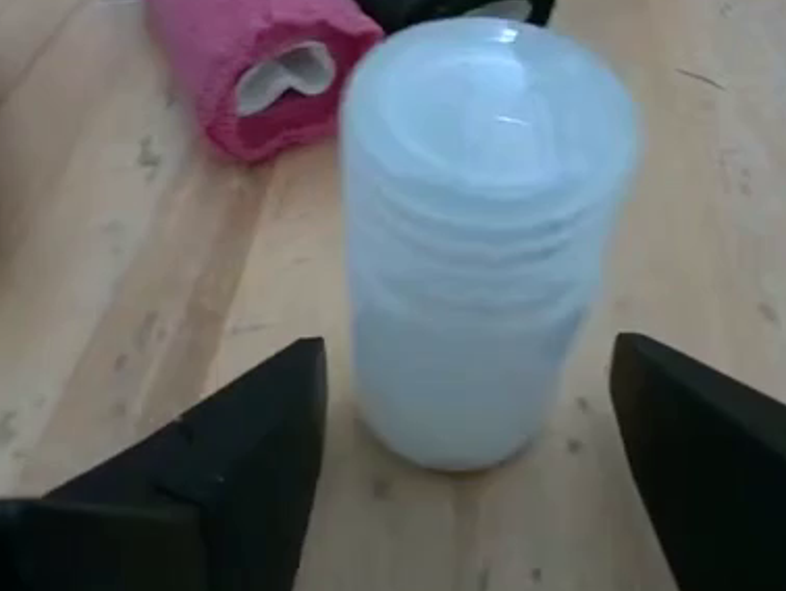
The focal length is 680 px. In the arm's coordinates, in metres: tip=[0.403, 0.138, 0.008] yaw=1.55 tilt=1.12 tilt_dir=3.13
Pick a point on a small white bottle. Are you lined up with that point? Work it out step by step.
Small white bottle: pixel (483, 232)
Where the gripper would land, going straight down: (466, 363)
Offset right in the image ≈ -0.002 m
Offset up in the image ≈ -0.014 m, ignoring height (the point only appears above the landing spot because of the viewpoint)
Image right, in the arm's axes = (cos(yaw), sin(yaw)) = (cos(1.55), sin(1.55)) = (0.021, 1.000)
Image up, in the arm's axes = (-sin(yaw), cos(yaw)) = (-1.000, 0.021)
Move = offset right * image right + offset up * image up = -0.002 * (0.021, 1.000) + (-0.014) * (-1.000, 0.021) = (0.014, -0.002) m
Goal = tip + move = (0.403, 0.138) + (0.014, -0.002) = (0.417, 0.136) m
Length of the move = sqrt(0.014^2 + (-0.002)^2) = 0.014 m
Lined up (within 0.02 m)? 0.014 < 0.02, so yes
